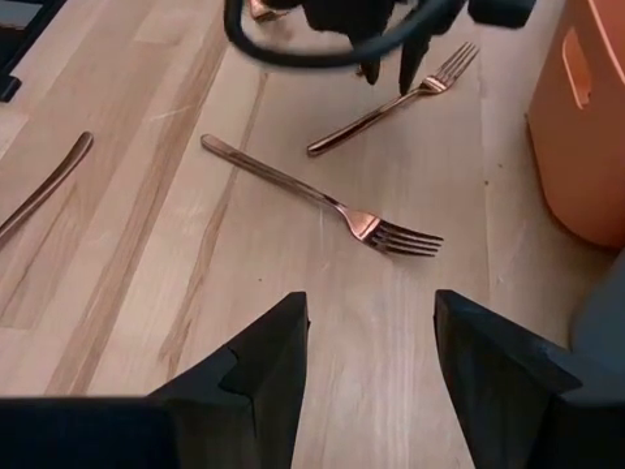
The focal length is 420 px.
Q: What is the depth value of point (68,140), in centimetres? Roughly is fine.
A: 34 cm
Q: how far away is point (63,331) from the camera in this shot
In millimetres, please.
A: 263 mm
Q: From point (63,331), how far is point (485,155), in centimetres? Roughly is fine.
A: 32 cm
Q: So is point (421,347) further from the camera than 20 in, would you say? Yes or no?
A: No
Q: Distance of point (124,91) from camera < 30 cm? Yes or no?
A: No
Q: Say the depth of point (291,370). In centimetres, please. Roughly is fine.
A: 8 cm
